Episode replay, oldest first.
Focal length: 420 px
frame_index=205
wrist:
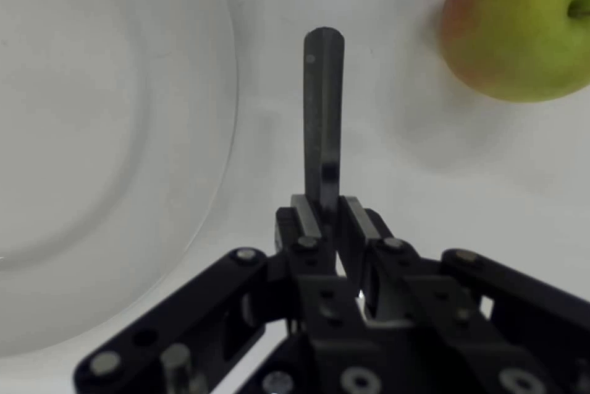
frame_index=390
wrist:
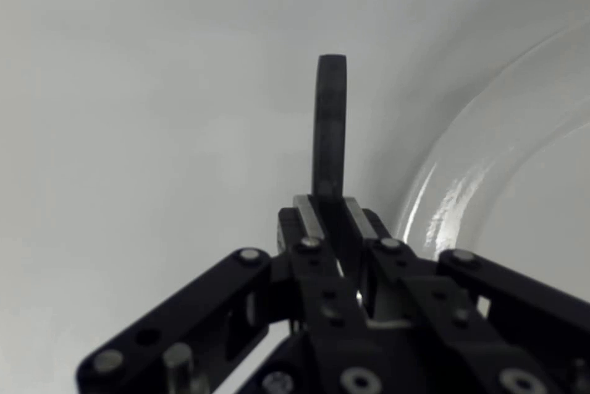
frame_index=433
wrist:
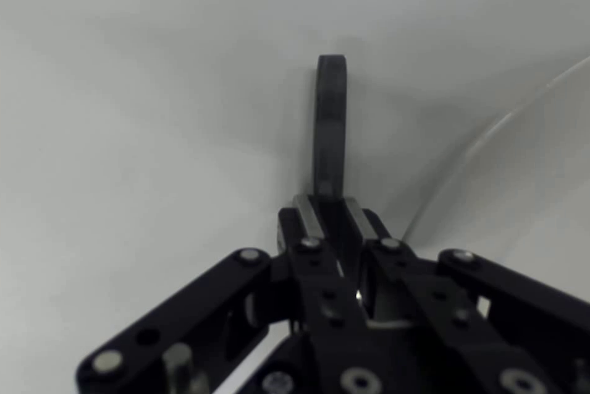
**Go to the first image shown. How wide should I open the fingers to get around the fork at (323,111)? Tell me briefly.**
1.6 cm wide.

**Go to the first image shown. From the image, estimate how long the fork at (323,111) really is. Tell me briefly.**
About 6.9 cm.

